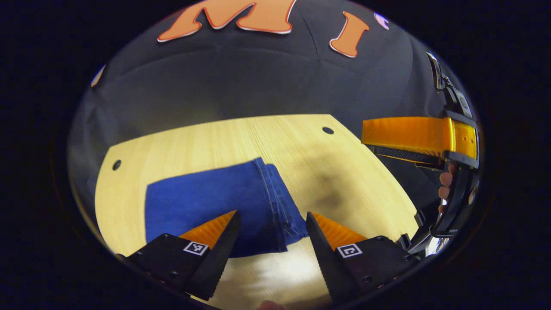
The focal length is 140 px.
Pixel (251, 178) vs pixel (317, 222), which is nearer the lens? Format: JSON
Answer:
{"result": "pixel (317, 222)"}
Depth estimate for pixel (233, 184), please. I need it in mm. Format: JSON
Answer:
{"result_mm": 258}
Tell me the distance from the viewpoint to pixel (333, 238). I need it in mm. Format: JSON
Answer:
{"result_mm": 88}
Quick one: depth of pixel (218, 225) (mm)? Format: JSON
Answer:
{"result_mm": 111}
Estimate depth: pixel (209, 226). I need it in mm. Format: JSON
Answer:
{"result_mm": 105}
What's the distance to pixel (236, 200) from the camera position (mm)? Format: JSON
Answer:
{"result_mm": 238}
Please compute the straight-line distance between pixel (236, 200) and pixel (233, 184). I need it in mm. Format: JSON
Answer:
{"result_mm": 38}
